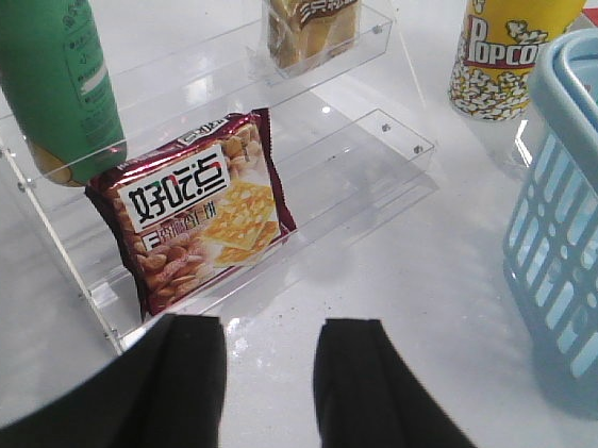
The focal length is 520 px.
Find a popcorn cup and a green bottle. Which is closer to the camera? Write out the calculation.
Popcorn cup: at (503, 36), depth ≈ 50.6 cm
Green bottle: at (40, 43), depth ≈ 29.5 cm
Compare the depths: 29.5 < 50.6
Closer to the camera: green bottle
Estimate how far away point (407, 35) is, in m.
0.71
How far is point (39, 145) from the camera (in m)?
0.35
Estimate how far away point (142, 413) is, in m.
0.08
